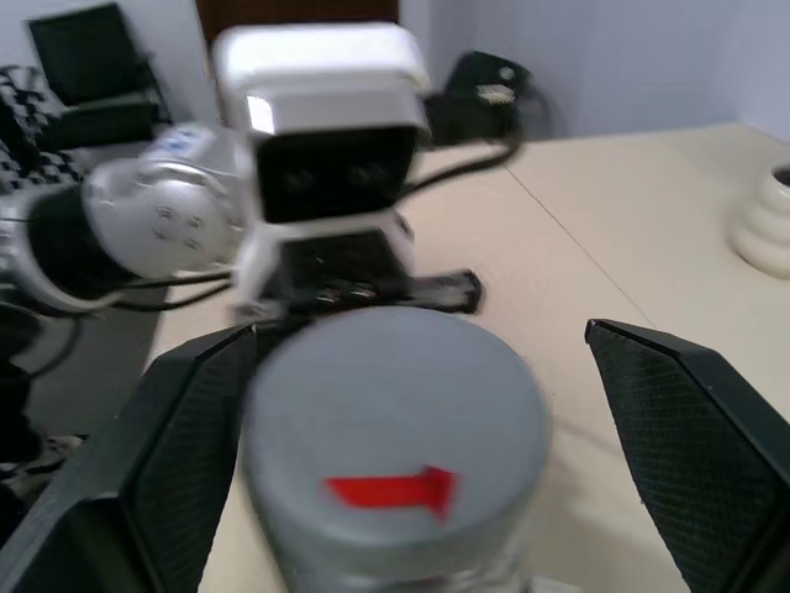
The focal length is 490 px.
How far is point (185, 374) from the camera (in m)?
0.069
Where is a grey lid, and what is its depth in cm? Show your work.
Position in the image: (377, 392)
Edge pixels: (246, 417), (541, 469)
Apparent span = sqrt((541 - 246)^2 + (469 - 417)^2) = 300 px
True span ≈ 4.2 cm
Distance from the camera = focal length * true span / apparent span = 490 * 4.2 / 300 = 6.9 cm
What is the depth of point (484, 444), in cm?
6.5
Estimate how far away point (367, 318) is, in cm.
8.5
